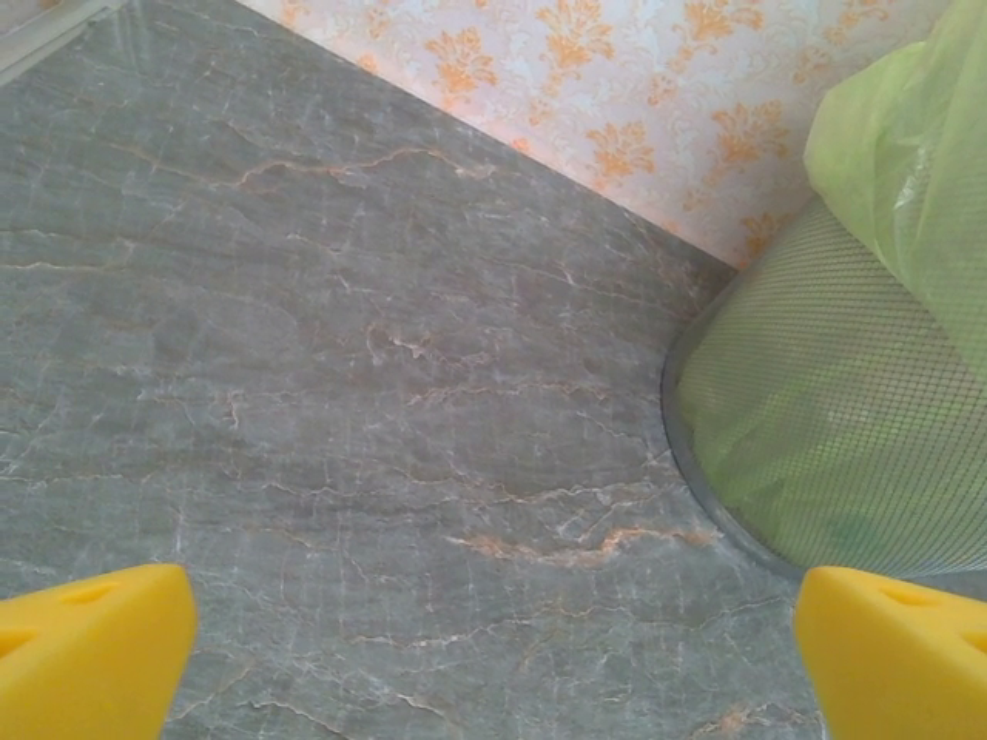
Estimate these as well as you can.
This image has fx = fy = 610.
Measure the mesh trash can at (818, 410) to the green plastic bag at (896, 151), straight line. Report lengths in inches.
about 4.8 in
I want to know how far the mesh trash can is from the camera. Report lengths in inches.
about 11.8 in
